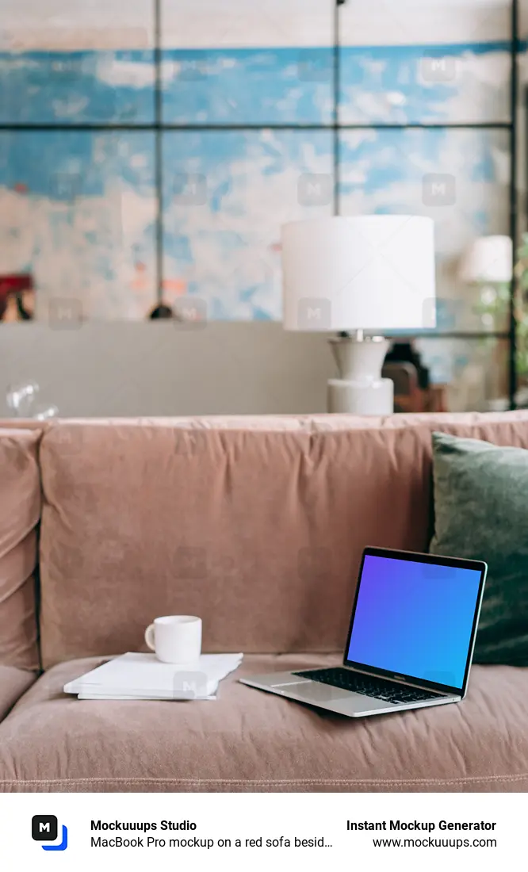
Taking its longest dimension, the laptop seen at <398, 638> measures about one foot.
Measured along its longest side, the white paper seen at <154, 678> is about one foot.
